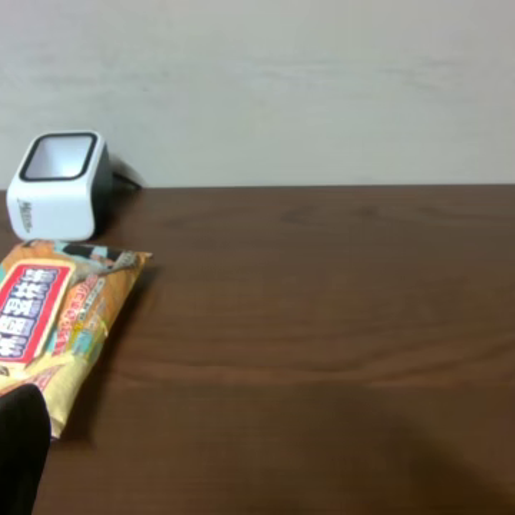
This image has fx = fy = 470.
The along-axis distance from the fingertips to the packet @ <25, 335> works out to 181 millimeters.
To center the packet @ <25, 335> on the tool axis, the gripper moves 166 millimeters to the left and 102 millimeters down.
